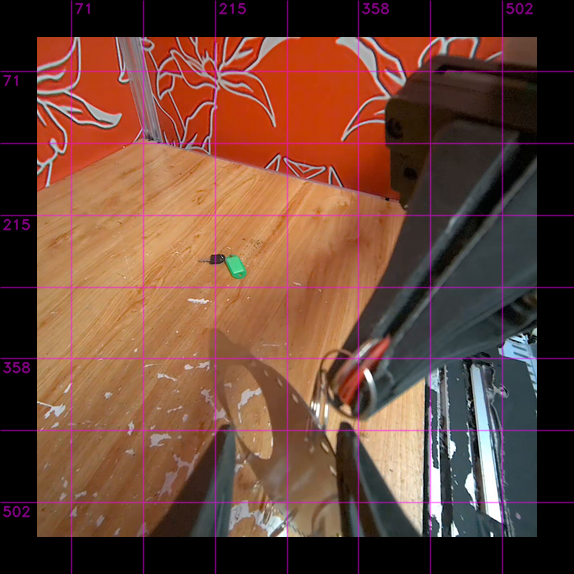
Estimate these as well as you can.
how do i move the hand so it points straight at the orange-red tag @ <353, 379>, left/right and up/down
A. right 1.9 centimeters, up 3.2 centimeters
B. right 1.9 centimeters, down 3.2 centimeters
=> A
